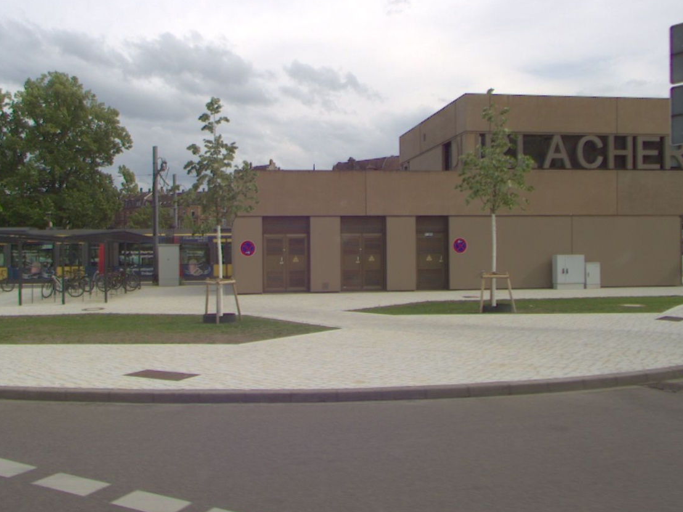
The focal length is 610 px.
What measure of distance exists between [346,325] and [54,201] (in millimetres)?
55974

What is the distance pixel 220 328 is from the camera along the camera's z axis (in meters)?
14.2

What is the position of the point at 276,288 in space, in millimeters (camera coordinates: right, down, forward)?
(-2548, 1191, 23270)

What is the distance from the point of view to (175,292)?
25.0m

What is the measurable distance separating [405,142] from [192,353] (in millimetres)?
24399

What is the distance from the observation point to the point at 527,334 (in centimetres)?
1194

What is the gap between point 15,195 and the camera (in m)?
61.8

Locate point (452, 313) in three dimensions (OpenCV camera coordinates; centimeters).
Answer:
(313, 157, 1756)

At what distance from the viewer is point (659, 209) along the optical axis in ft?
85.3

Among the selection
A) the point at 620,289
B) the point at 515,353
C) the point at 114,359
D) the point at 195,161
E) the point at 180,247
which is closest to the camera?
the point at 114,359

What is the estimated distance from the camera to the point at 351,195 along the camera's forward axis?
23.5m

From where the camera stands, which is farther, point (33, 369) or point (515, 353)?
point (515, 353)

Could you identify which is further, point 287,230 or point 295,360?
point 287,230

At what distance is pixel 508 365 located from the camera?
336 inches

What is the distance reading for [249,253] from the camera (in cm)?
2271

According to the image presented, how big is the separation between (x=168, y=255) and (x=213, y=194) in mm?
15583

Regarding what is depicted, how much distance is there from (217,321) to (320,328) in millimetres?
3265

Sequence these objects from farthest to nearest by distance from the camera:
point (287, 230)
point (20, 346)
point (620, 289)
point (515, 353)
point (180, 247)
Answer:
point (180, 247), point (620, 289), point (287, 230), point (20, 346), point (515, 353)

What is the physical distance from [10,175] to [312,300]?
56.6 metres

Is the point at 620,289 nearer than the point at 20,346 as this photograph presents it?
No

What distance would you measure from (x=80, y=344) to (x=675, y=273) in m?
24.0

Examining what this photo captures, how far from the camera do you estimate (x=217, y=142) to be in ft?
51.9

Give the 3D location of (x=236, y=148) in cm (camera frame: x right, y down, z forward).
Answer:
(-281, -274, 1588)
